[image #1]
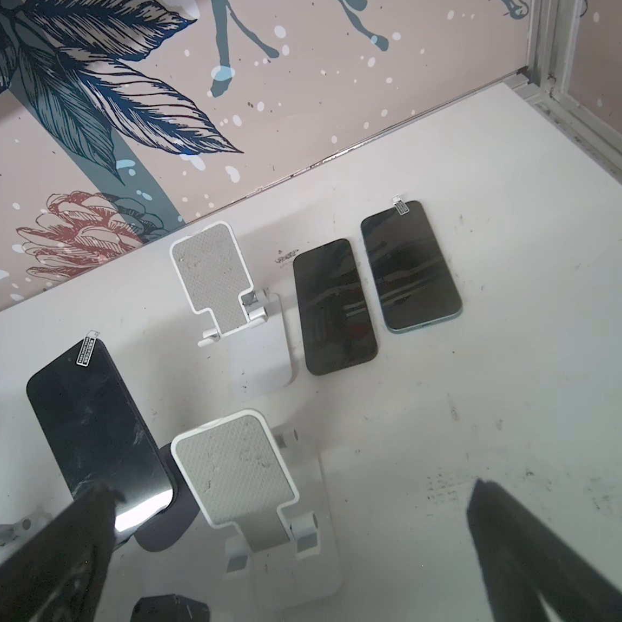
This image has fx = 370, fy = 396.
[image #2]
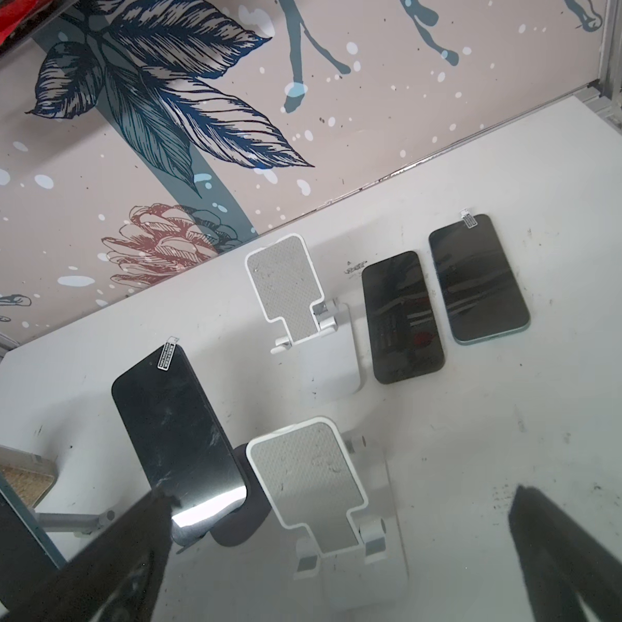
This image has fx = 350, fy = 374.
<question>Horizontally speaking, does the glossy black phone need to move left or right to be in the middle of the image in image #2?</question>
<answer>left</answer>
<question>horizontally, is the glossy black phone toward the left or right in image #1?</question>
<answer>left</answer>
